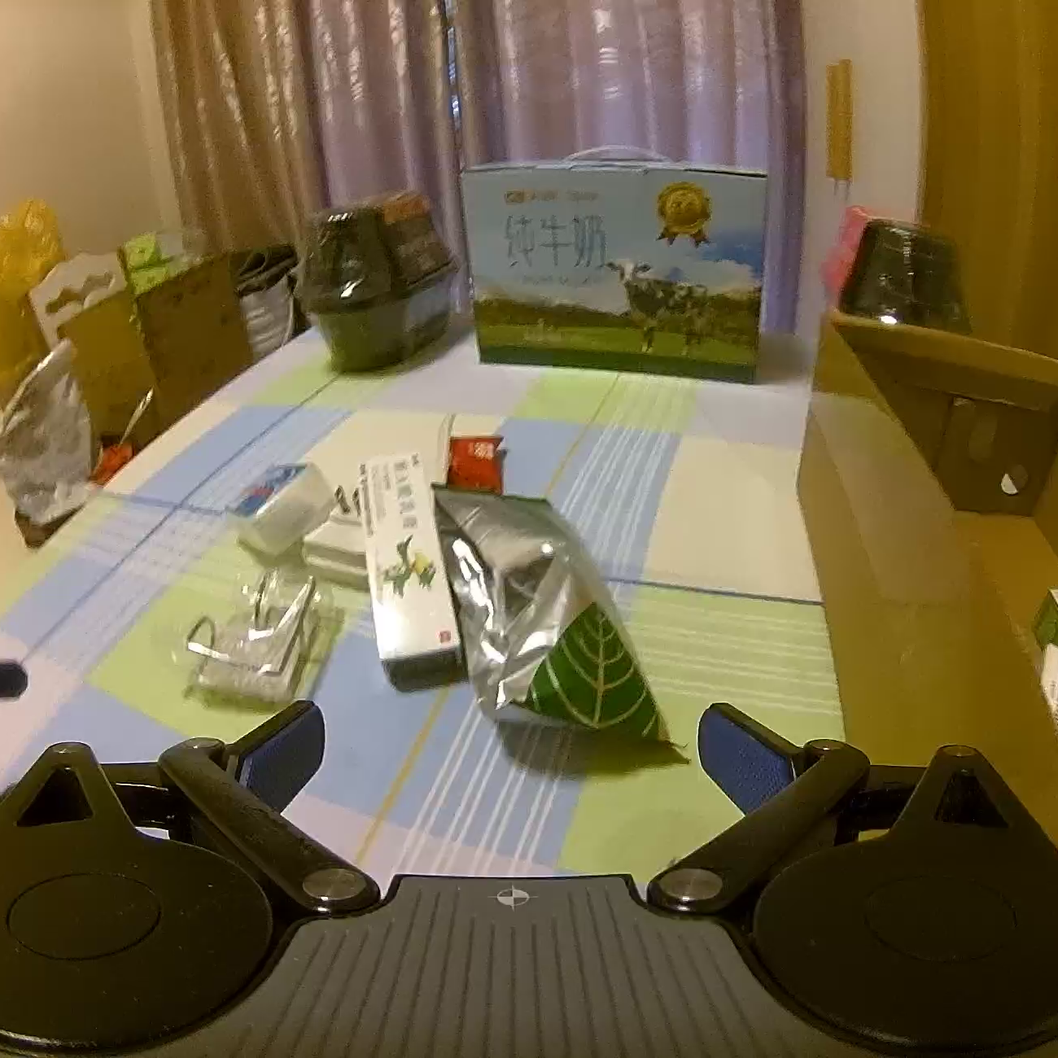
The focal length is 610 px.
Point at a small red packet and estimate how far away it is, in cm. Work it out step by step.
Position in the image: (475, 461)
Endpoints: (447, 462), (502, 465)
Span in the image = sqrt((502 - 447)^2 + (465 - 462)^2) = 55 px
Physical span ≈ 3.8 cm
Depth = focal length * physical span / span in the image = 610 * 3.8 / 55 = 42.1 cm
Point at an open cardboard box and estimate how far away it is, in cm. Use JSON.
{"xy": [921, 570], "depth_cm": 17.1}
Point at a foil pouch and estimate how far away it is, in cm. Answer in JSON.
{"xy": [537, 603], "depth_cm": 26.9}
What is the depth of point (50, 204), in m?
1.136
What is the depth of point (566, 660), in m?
0.243
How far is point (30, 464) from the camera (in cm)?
91.3
